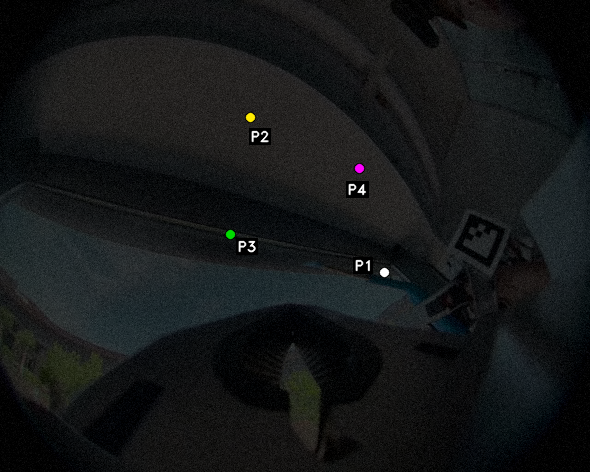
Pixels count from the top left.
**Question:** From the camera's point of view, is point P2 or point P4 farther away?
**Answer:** I think point P4.

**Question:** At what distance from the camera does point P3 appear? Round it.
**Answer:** 30 cm.

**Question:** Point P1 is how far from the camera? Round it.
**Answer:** Estimated at 76 cm.

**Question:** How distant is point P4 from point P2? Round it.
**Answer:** About 32 cm apart.

